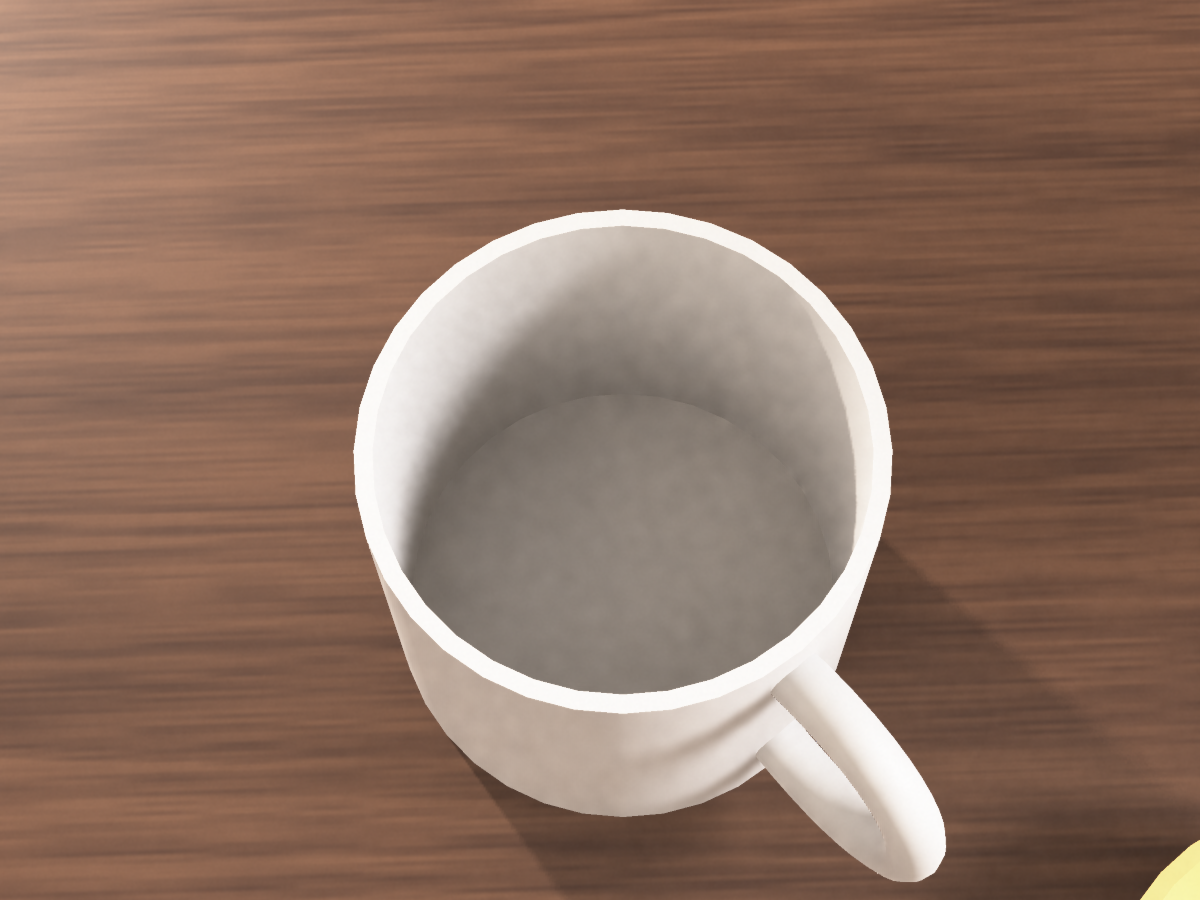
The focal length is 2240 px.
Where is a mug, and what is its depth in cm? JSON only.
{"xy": [640, 526], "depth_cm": 43.2}
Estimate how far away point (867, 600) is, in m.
0.43
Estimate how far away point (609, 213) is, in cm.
37.4
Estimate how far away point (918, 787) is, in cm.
35.3
